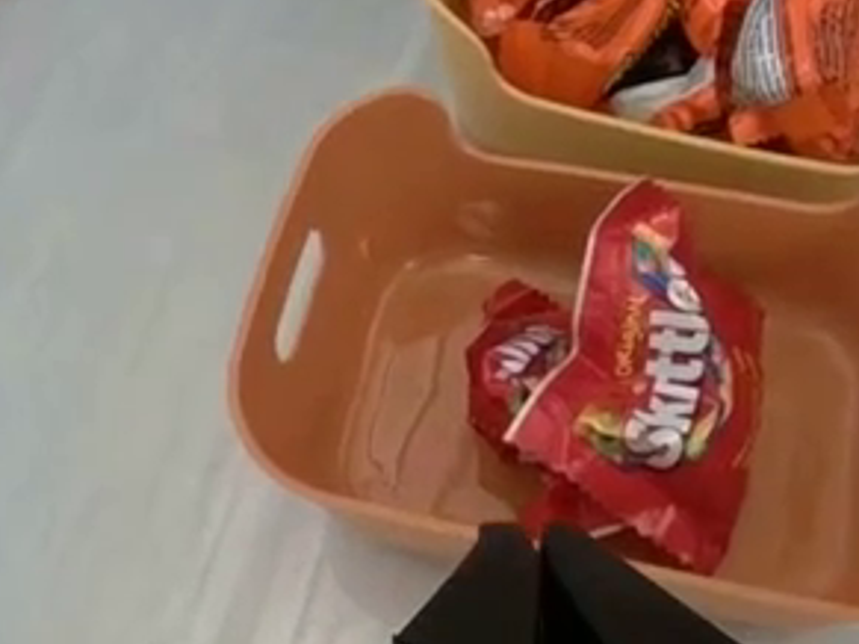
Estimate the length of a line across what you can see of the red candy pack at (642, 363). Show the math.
Physical span ≈ 4.6 cm
Edges: (575, 334), (756, 412)
Span in the image = √((756 − 575)² + (412 − 334)²) = 197 px
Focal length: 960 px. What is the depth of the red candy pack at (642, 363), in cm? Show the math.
Distance = focal length × physical span ÷ span in the image = 960 × 4.6 ÷ 197 = 22.4 cm
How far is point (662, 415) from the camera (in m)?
0.207
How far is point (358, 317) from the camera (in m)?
0.249
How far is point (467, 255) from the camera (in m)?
0.262
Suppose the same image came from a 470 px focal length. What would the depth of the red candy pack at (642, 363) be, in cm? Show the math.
Distance = focal length × physical span ÷ span in the image = 470 × 4.6 ÷ 197 = 11.0 cm
